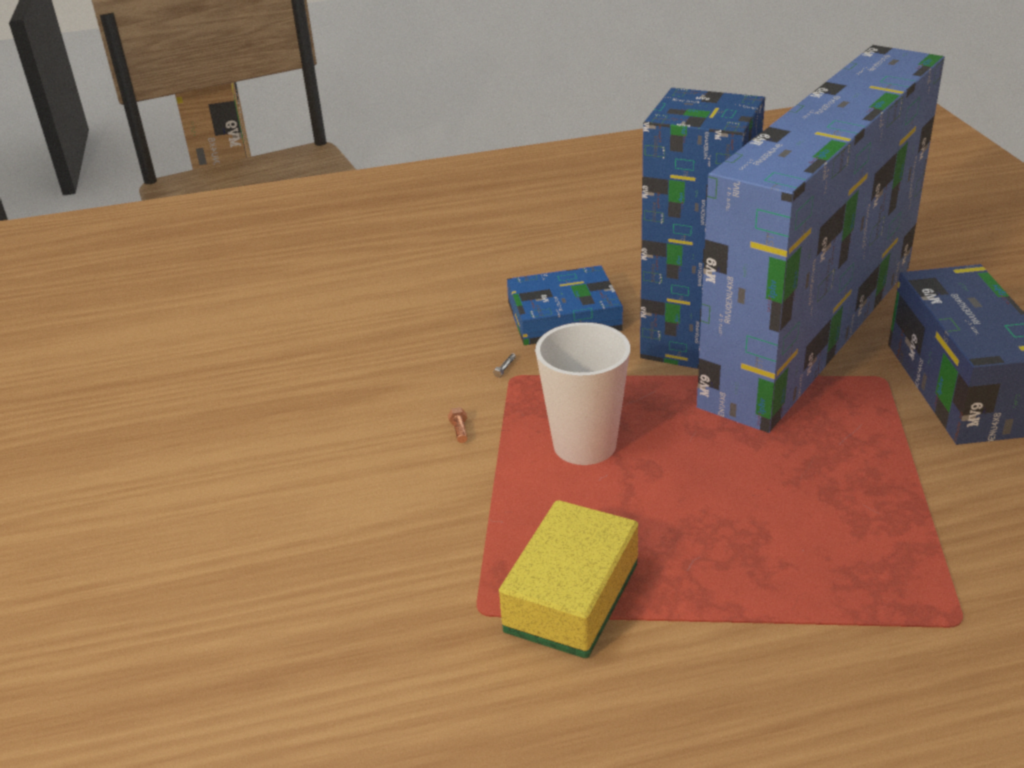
- Does the box at (680, 209) lie farther from the camera than the spot at pixel (805, 56)? (yes/no)
- no
- How much depth separates the sponge at (569, 578) from the spot at pixel (748, 399)?
- Looks like 15.6 centimeters.
- Can you tell how far the spot at pixel (1018, 378) is from the camera?
- Maybe 78.1 centimeters.
- How far off is the spot at pixel (805, 56) from the box at (680, 209)?
- That's roughly 356.7 centimeters.
- Please tell me the depth of the spot at pixel (961, 340) as seen from the camera.
- Estimated at 79.7 centimeters.
